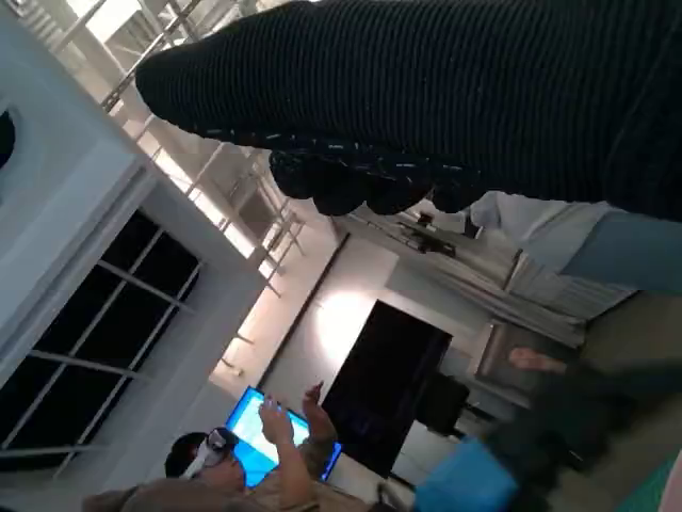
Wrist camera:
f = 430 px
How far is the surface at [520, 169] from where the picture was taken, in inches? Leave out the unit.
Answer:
2.5
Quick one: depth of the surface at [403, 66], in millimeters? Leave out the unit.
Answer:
65
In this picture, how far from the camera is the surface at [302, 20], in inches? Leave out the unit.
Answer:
2.8
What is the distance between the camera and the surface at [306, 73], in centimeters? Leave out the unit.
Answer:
7.0
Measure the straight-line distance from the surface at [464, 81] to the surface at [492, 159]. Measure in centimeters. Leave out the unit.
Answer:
1.2
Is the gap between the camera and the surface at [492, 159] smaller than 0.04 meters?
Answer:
no
